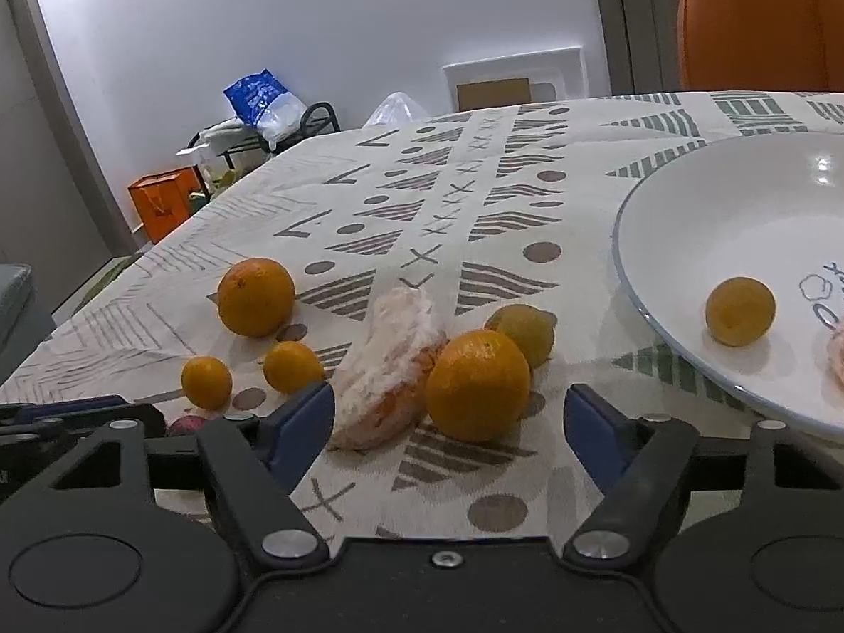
Measuring horizontal pixel position from the image's left edge, is the orange at (477, 389) nearer to that edge than the small yellow fruit at (742, 305)? yes
A horizontal scan of the image sees the orange at (477, 389) before the small yellow fruit at (742, 305). At which edge, left or right, does the scan finish? right
